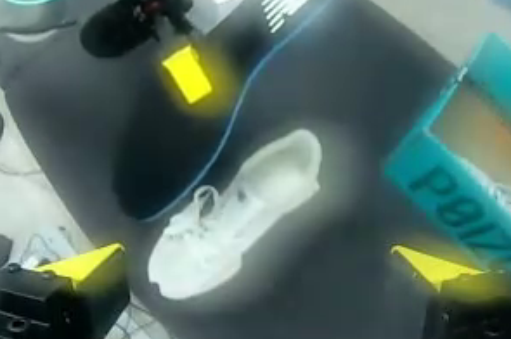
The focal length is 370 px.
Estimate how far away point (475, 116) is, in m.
0.624
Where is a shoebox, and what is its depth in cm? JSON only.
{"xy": [499, 120], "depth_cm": 62.5}
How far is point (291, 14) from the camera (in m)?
0.286
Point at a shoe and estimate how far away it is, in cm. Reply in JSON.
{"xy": [201, 246], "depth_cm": 42.0}
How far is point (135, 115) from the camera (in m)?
0.582
